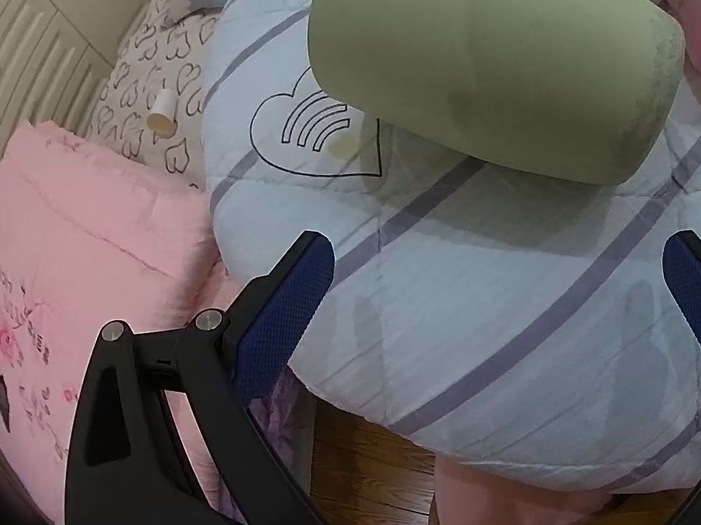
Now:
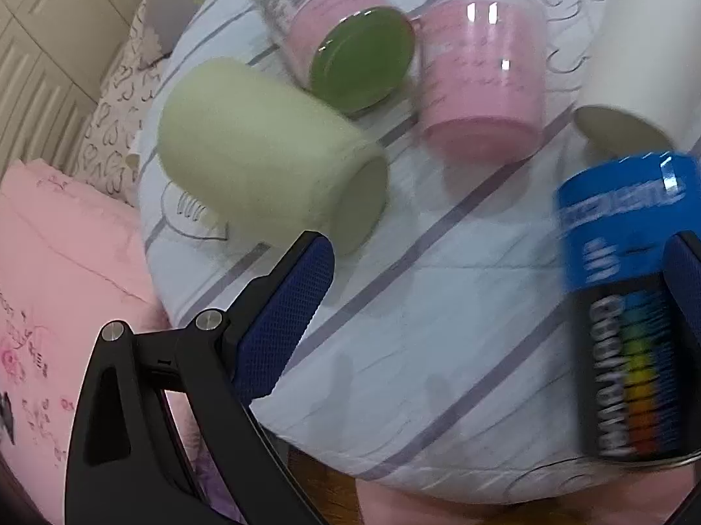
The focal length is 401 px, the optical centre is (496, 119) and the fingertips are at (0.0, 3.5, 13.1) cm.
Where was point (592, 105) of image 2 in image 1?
out of view
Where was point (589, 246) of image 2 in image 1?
out of view
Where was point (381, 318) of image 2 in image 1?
[657, 259]
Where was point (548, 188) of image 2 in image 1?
out of view
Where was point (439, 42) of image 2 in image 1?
out of view
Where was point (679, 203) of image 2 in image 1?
out of view
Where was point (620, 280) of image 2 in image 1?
out of view
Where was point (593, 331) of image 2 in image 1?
out of view
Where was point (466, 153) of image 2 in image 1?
out of view
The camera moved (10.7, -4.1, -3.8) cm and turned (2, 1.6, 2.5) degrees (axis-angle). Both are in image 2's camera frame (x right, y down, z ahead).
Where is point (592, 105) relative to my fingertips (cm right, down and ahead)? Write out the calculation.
In image 1: out of view, so can't triangulate
Depth ~ 16.6 cm
Right of the camera = (x - centre x) * depth / focal length = (592 - 496) * 16.6 / 401 = 4.0 cm
Down from the camera = (y - centre y) * depth / focal length = (105 - 119) * 16.6 / 401 = -0.6 cm
Offset = (right, down, depth) - fingertips = (4.0, -0.6, 16.6) - (0.0, 3.5, 13.1) = (4.0, -4.1, 3.5) cm
Between the fingers? no
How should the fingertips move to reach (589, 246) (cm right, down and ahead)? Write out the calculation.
In image 1: out of view, so can't triangulate
Depth ~ 12.7 cm
Right of the camera ~ 3.1 cm
Down from the camera ~ 4.3 cm
Offset = (right, down, depth) - fingertips = (3.1, 4.3, 12.7) - (0.0, 3.5, 13.1) = (3.1, 0.8, -0.4) cm
Between the fingers? maybe
